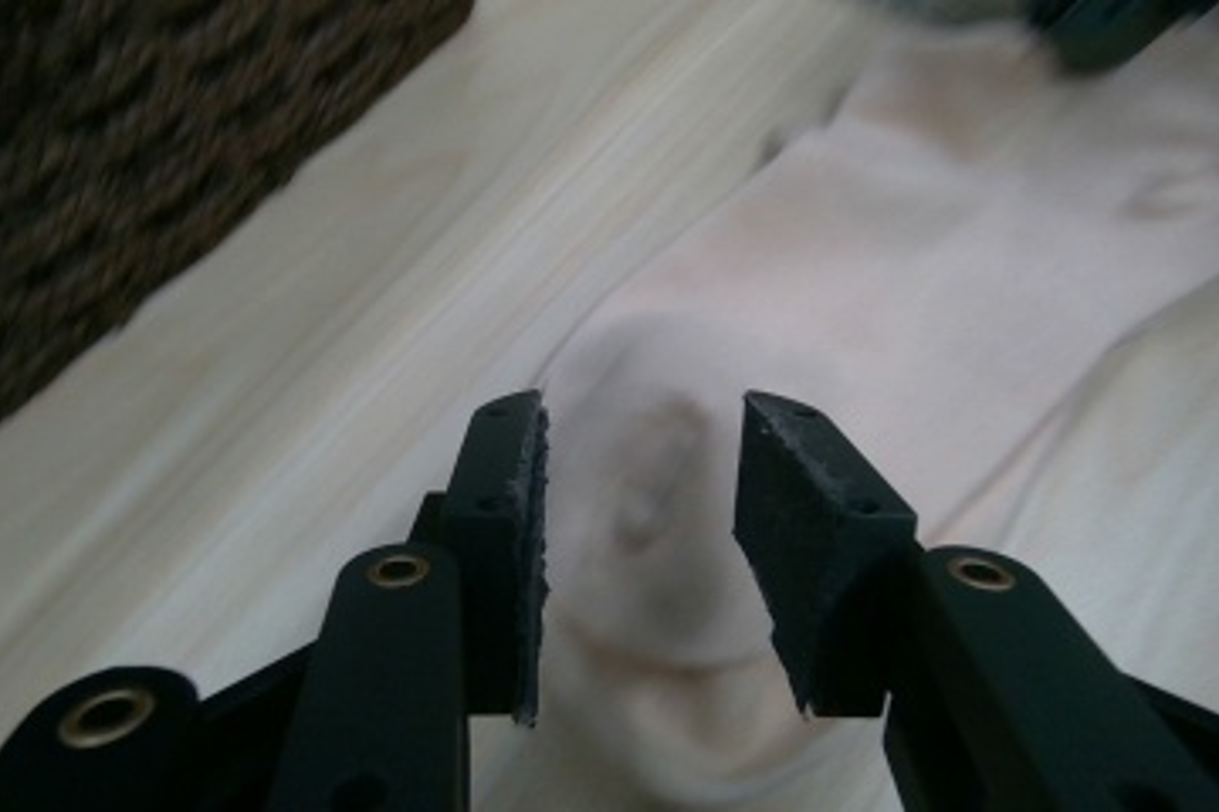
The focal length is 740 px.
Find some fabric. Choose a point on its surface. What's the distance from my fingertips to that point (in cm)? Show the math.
Where the fingertips would meet: at (641, 455), depth ≈ 11.4 cm
Fabric: at (1010, 204), depth ≈ 17.3 cm
Forward = object depth − fingertip depth = 17.3 − 11.4 = 5.9 cm
Right of the fingertips ≈ 9.3 cm
Down from the fingertips ≈ -5.6 cm
Distance = √(forward² + right² + down²) = √(5.9² + 9.3² + (-5.6)²) = 12.4 cm
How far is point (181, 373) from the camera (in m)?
0.159
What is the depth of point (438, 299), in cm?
16.9
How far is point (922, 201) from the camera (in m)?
0.174
